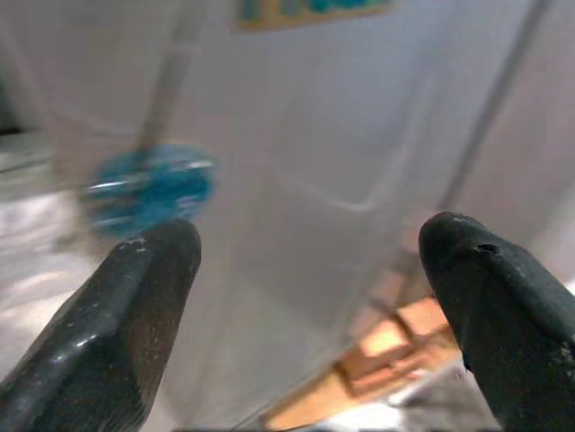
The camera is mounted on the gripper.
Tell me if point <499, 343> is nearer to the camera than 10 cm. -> Yes
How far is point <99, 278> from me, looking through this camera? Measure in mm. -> 63 mm
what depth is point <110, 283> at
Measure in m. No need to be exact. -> 0.06 m
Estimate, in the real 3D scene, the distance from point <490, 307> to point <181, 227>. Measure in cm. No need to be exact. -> 7 cm
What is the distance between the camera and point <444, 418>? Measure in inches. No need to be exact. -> 32 in
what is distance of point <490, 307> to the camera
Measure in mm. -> 69 mm
